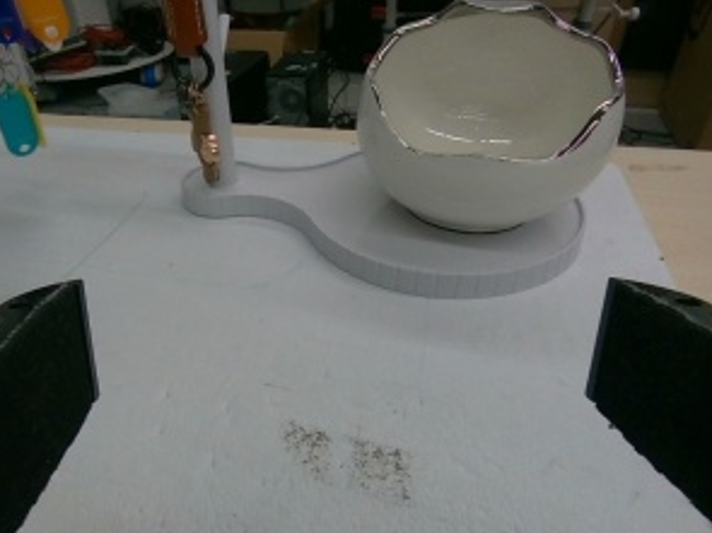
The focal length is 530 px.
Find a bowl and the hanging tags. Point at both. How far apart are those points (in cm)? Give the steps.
Bowl: pixel (483, 124), depth ≈ 32.3 cm
Hanging tags: pixel (18, 104), depth ≈ 31.0 cm
Offset across the image ≈ 28.2 cm
Depth offset = 32.3 - 31.0 = 1.3 cm
Distance = √(offset across the image² + depth offset²) = √(28.2² + 1.3²) = 28.2 cm
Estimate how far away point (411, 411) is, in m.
0.215
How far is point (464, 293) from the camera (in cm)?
26.8
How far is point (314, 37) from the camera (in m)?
2.561
